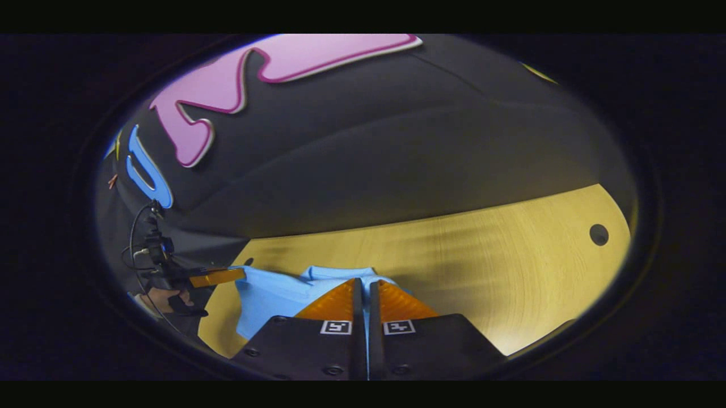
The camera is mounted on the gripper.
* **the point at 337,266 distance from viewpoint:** 346 millimetres
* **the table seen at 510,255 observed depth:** 195 millimetres
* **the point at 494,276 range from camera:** 186 millimetres
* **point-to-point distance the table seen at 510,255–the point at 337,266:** 316 millimetres
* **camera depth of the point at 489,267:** 202 millimetres
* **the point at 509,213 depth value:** 253 millimetres
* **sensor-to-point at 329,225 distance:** 401 millimetres
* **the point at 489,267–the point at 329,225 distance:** 330 millimetres
